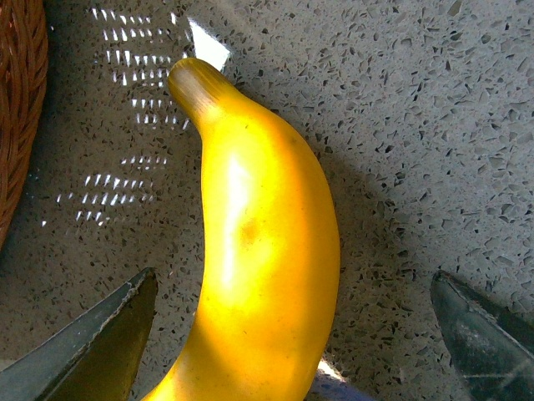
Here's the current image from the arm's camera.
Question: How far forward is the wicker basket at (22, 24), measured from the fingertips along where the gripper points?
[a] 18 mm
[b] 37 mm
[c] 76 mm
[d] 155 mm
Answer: c

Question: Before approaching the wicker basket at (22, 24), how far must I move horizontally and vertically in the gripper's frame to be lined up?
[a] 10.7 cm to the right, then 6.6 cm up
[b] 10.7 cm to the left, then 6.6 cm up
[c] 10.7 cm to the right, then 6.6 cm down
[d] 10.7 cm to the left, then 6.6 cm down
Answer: b

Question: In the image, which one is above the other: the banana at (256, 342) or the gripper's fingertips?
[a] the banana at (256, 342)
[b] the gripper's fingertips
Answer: b

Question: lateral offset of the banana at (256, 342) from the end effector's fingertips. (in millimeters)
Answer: 10 mm to the left

